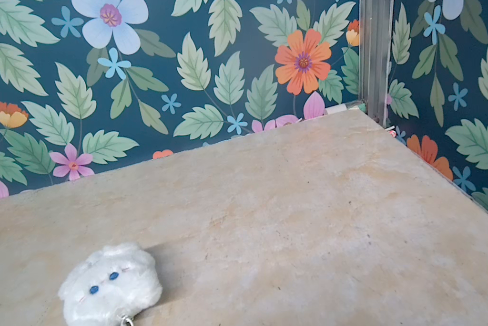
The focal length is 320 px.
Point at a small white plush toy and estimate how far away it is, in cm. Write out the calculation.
Pixel: (110, 291)
Edge pixels: (62, 310), (159, 281)
Size in the image = √((159 - 62)² + (310 - 281)²) = 101 px
Physical size ≈ 7.2 cm
Distance = focal length × physical size / size in the image = 320 × 7.2 / 101 = 22.8 cm
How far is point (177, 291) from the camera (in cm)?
27.1
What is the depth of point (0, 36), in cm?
40.0
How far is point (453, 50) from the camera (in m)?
0.338
